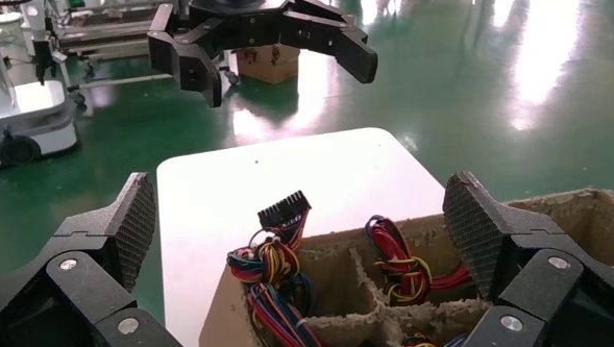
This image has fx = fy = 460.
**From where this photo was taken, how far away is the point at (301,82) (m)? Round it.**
~3.1 m.

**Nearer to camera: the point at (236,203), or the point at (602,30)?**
The point at (236,203).

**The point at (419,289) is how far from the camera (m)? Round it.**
~0.4 m.

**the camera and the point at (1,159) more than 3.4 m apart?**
Nope.

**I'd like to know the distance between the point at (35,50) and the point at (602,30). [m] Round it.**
~4.2 m.

